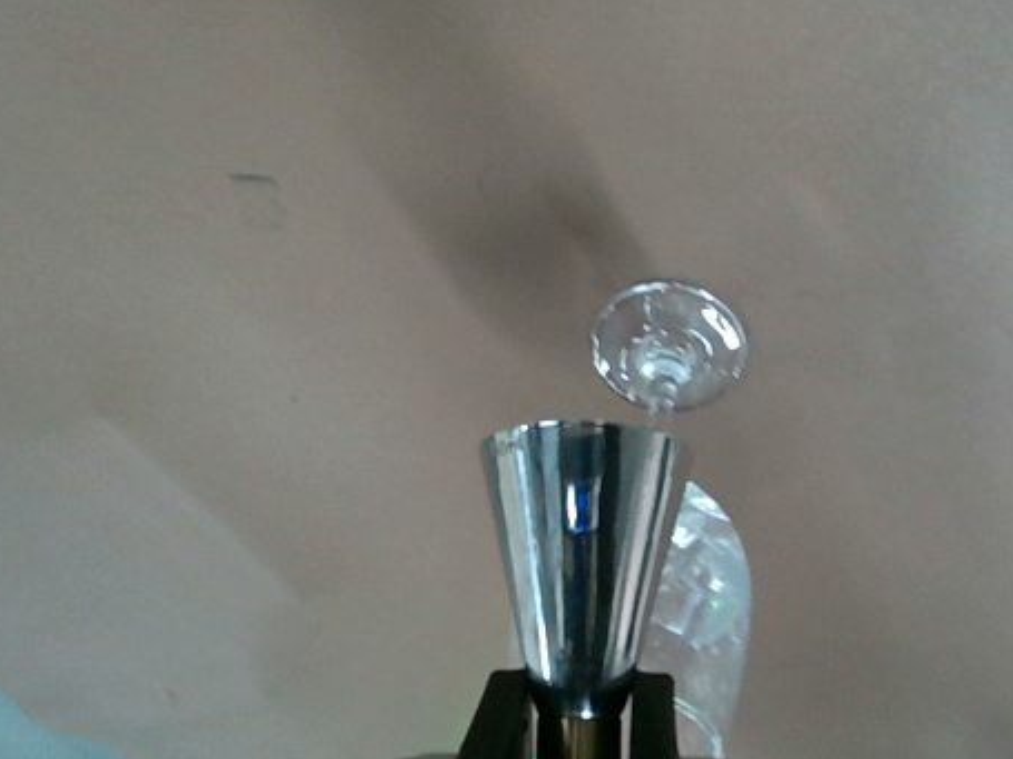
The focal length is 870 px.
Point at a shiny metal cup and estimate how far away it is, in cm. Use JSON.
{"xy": [584, 493], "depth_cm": 14.3}
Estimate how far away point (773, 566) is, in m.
0.479
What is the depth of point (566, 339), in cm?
39.4
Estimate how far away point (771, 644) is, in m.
0.525
